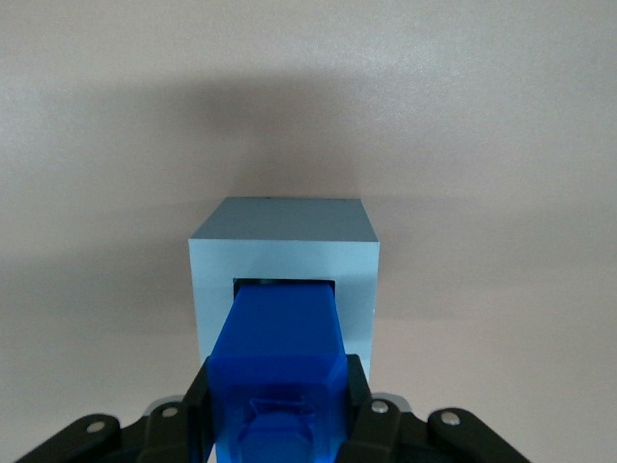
### Less than 0.22 metres from the camera: is that where the spot at (478, 397) is? Return a boolean.
False

### What is the Euclidean distance between the spot at (442, 124) and the spot at (235, 394), in m? Number only.
0.200

### How far apart are the spot at (478, 397) and the spot at (518, 419) in real space, point to point, in m? Number only.
0.043

### what depth is the spot at (518, 95) at
Use m. Number only.
0.236

### how far the spot at (518, 95) from the spot at (180, 333)
Use m. Number only.
0.285

### Estimate the camera's range to the spot at (564, 167). Use m. Number only.
0.249

